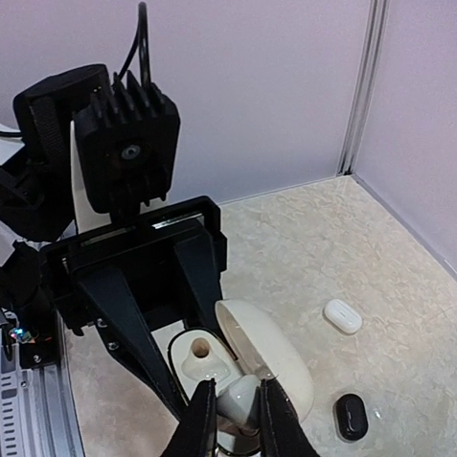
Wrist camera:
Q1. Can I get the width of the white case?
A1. 3.9 centimetres.

